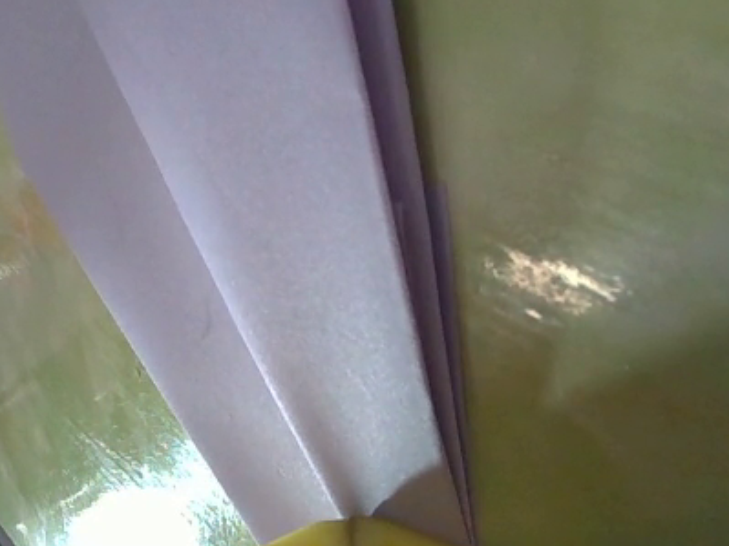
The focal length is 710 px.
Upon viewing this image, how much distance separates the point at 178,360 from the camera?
115mm

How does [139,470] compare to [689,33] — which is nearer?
[689,33]

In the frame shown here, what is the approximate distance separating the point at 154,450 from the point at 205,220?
63mm

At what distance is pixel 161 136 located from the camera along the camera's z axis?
0.305ft

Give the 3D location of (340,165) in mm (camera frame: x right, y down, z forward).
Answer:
(-2, -11, 70)

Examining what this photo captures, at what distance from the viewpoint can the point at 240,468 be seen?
112 millimetres

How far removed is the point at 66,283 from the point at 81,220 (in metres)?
0.022

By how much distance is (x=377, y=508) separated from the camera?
8.8 centimetres

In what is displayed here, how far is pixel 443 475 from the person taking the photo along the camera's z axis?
7.7cm

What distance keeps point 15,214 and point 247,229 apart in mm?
85

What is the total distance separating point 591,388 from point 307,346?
0.116ft

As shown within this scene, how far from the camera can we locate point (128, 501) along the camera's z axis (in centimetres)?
15.7

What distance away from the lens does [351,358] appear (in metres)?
0.080

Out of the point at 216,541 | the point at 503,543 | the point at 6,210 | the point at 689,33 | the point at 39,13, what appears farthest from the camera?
the point at 6,210

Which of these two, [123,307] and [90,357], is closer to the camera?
[123,307]

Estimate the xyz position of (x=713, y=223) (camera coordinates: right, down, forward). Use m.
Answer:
(0.024, -0.003, 0.050)

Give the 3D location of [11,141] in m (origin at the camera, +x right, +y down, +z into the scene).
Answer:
(-0.068, -0.025, 0.134)

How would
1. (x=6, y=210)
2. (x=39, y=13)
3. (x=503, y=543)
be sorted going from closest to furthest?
(x=503, y=543), (x=39, y=13), (x=6, y=210)

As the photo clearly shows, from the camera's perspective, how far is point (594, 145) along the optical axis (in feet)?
0.179

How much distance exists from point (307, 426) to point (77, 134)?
6.0cm

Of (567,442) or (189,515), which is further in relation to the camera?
(189,515)

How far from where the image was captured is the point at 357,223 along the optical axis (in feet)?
0.235
